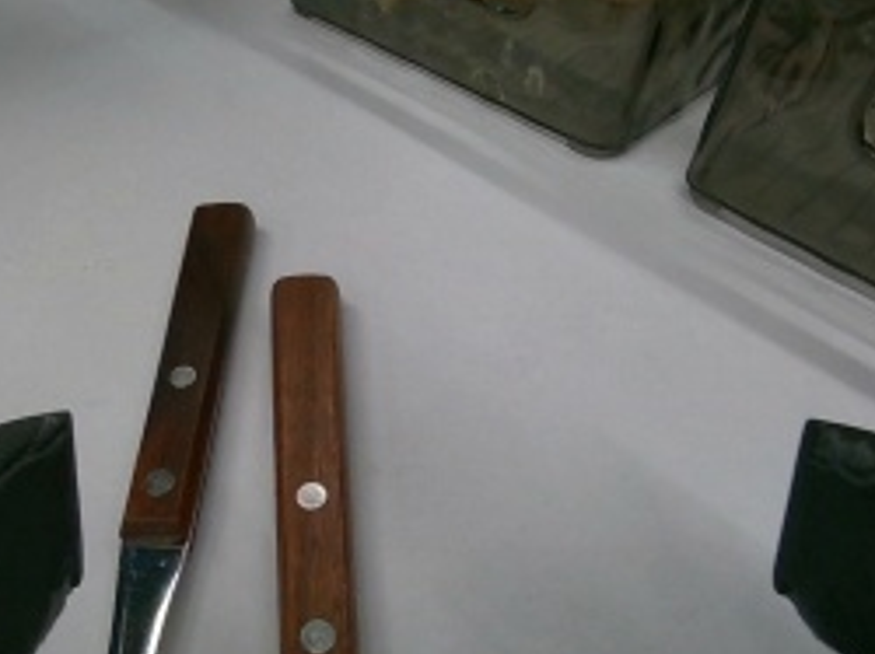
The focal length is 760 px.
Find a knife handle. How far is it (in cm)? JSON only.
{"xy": [173, 463], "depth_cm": 15.0}
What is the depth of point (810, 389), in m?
0.165
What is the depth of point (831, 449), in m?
0.077
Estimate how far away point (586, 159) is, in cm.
22.2
